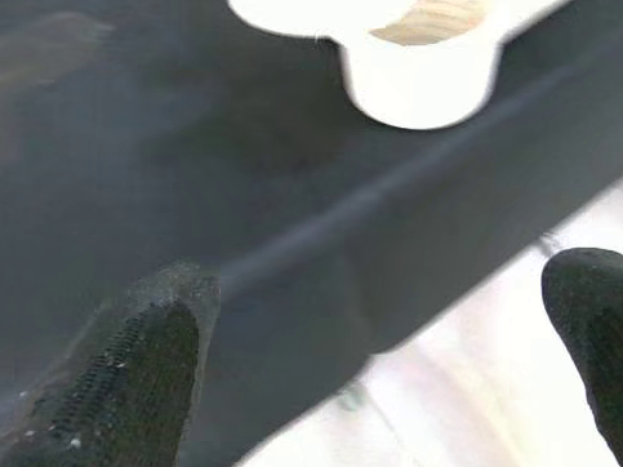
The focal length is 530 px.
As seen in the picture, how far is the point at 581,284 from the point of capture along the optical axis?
89 millimetres

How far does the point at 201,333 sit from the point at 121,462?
1.15 inches

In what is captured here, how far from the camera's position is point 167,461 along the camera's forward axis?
3.04 inches

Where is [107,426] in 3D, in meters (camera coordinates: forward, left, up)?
(0.064, 0.024, -0.023)

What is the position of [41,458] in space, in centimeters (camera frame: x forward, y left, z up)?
(5.9, 2.9, -2.4)

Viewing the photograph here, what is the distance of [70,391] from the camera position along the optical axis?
65 mm

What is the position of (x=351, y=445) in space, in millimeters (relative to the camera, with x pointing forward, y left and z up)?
(848, -65, -339)

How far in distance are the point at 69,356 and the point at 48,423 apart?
0.012 metres

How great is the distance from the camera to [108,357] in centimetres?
7.0

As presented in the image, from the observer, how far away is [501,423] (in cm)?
83.2

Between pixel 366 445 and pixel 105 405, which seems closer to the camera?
pixel 105 405

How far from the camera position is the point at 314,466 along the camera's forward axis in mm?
837

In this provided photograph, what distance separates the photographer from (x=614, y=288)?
80 millimetres

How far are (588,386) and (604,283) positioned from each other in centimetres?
1.8

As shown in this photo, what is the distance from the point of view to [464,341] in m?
0.930

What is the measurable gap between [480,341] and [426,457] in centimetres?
22.5

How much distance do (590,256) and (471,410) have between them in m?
0.841

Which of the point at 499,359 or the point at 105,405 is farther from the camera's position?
the point at 499,359

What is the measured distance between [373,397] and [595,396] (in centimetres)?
84.9

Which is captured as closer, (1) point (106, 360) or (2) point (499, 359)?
(1) point (106, 360)

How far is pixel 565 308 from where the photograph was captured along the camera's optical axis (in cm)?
9.3
